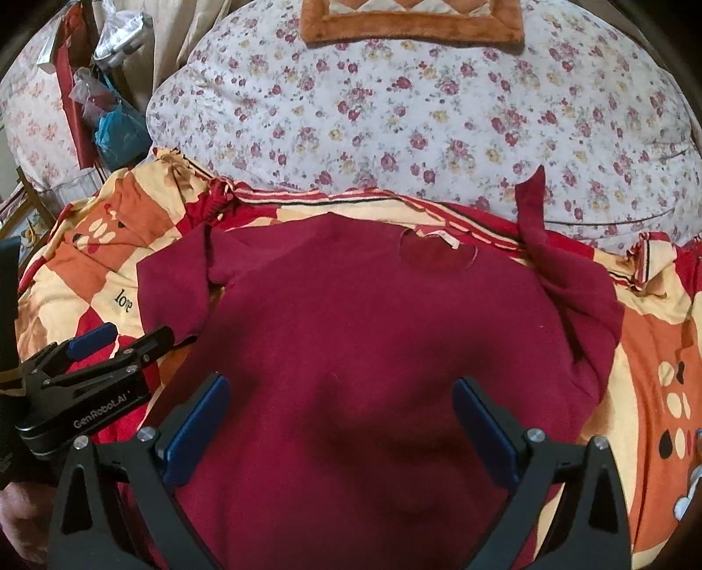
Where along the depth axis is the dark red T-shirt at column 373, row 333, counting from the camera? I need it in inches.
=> 9.2 inches.
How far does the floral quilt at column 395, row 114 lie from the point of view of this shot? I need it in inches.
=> 13.6 inches.
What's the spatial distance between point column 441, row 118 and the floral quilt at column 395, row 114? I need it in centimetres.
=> 7.4 centimetres.
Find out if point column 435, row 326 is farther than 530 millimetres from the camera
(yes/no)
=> No.
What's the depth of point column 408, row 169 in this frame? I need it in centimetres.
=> 37.2 centimetres.
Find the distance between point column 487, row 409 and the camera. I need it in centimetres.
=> 7.9 centimetres.
